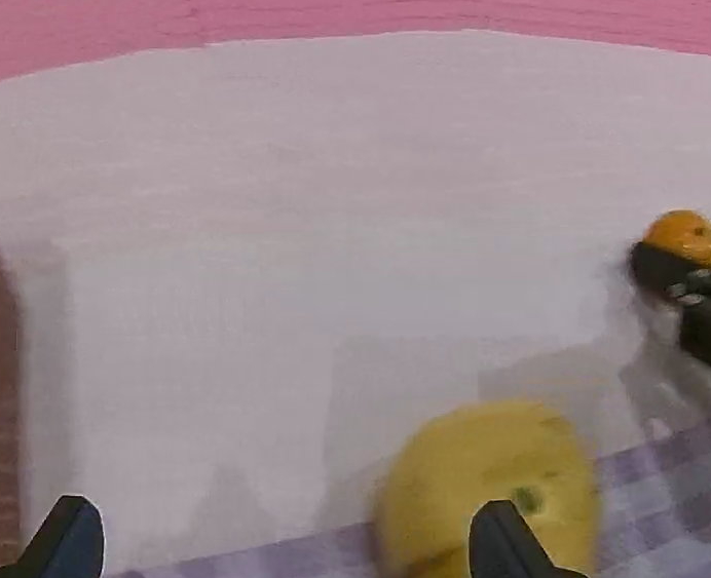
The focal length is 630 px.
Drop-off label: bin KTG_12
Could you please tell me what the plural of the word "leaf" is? The plural of "leaf" is "leaves".
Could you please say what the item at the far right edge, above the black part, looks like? It looks like a small, round orange fruit.
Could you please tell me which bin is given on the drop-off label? Bin KTG_12
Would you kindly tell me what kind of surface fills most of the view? A pale, whitish flat surface
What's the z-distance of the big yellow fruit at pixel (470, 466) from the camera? 159 millimeters
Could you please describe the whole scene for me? A yellow, rounded fruit-like object sits near the bottom of the view, close to the dark gripper tips. At the right, a small orange item rests against a black gripper-like part. The surface is pale, with a pink area along the top and a purple and white checked area along the bottom.
